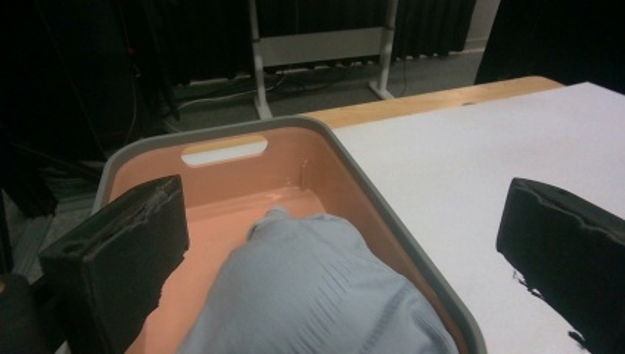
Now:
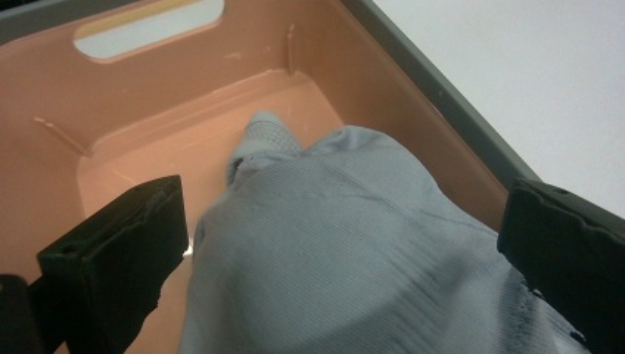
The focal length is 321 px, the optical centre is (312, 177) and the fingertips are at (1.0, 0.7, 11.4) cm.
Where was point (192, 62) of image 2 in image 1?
[242, 174]
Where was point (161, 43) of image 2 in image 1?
[228, 160]
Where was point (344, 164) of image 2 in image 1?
[312, 223]
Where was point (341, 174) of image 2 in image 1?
[309, 227]
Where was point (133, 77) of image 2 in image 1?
[206, 178]
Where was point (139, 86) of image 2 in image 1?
[208, 183]
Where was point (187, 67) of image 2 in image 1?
[239, 176]
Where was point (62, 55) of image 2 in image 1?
[172, 160]
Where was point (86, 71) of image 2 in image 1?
[182, 171]
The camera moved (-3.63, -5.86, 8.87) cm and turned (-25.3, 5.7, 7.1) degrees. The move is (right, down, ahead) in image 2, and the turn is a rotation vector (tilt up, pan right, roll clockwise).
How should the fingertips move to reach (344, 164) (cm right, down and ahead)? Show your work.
Same point in image 1: (312, 223)
Lens distortion: small
With the camera's turn undone = (312, 223) rotated by (25.3, -5.7, -7.1) degrees = (276, 80)
Disparity in y = 80 - 164 = -84 px
Pixels from centre = 80 - 177 = -97 px
Depth = (focal length * move down - pixels from centre * move ahead) / disparity = (321 * (-5.86) - (-97) * 8.87) / (-84) = (-1881.06 - (-860.39)) / (-84) = -1020.67 / (-84) = 12.2 cm
Right of the camera = (x - centre x) * depth / focal length = (344 - 312) * 12.2 / 321 = 1.2 cm
Down from the camera = (y - centre y) * depth / focal length = (164 - 177) * 12.2 / 321 = -0.5 cm
From the fingertips = (right, down, depth) - fingertips = (1.2, -0.5, 12.2) - (1.0, 0.7, 11.4) = (0.2, -1.2, 0.8) cm
Between the fingers? maybe
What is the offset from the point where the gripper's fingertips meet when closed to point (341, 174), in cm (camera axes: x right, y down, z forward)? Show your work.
Same point in image 1: (309, 227)
Lens distortion: small
With the camera's turn undone = (309, 227) rotated by (25.3, -5.7, -7.1) degrees = (273, 84)
Disparity in y = 84 - 174 = -90 px
Pixels from centre = 84 - 177 = -93 px
Depth = (focal length * move down - pixels from centre * move ahead) / disparity = (321 * (-5.86) - (-93) * 8.87) / (-90) = (-1881.06 - (-824.91)) / (-90) = -1056.15 / (-90) = 11.7 cm
Right of the camera = (x - centre x) * depth / focal length = (341 - 312) * 11.7 / 321 = 1.1 cm
Down from the camera = (y - centre y) * depth / focal length = (174 - 177) * 11.7 / 321 = -0.1 cm
From the fingertips = (right, down, depth) - fingertips = (1.1, -0.1, 11.7) - (1.0, 0.7, 11.4) = (0.1, -0.8, 0.3) cm
Between the fingers? maybe
